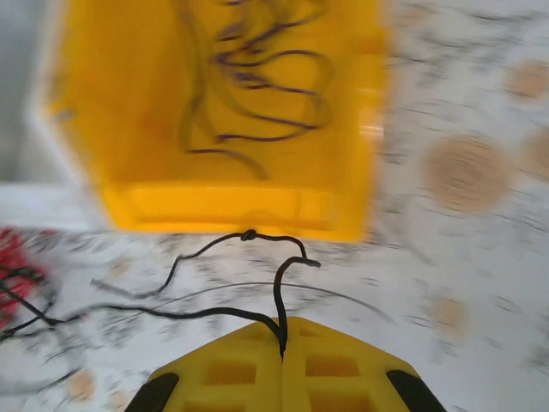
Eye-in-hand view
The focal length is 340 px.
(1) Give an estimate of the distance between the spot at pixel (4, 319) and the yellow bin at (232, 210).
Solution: 7.1 inches
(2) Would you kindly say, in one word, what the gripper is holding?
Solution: Cord
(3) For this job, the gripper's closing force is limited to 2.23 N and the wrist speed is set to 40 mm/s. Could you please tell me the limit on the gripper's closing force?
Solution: The gripper's closing force is limited to 2.23 N.
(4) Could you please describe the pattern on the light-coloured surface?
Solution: Tan floral spots with dark sprigs
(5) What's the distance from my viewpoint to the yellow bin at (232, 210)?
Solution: 5.8 inches
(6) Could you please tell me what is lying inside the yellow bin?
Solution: A tangled dark cord
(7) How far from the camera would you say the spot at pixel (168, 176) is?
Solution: 7.4 inches
